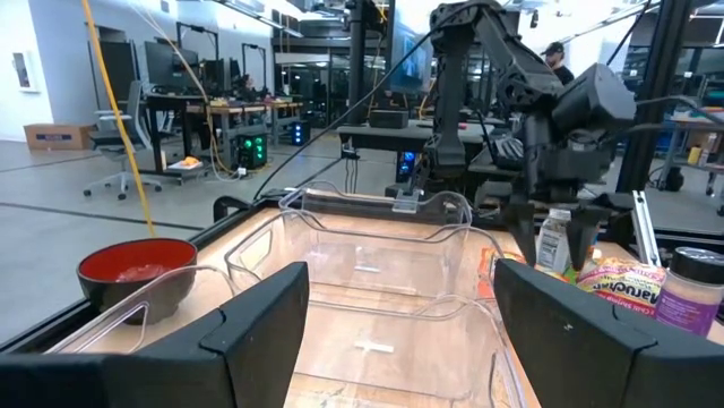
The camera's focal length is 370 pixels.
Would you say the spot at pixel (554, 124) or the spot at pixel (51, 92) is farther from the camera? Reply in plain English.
The spot at pixel (51, 92).
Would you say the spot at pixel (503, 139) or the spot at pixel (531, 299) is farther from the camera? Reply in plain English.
The spot at pixel (503, 139).
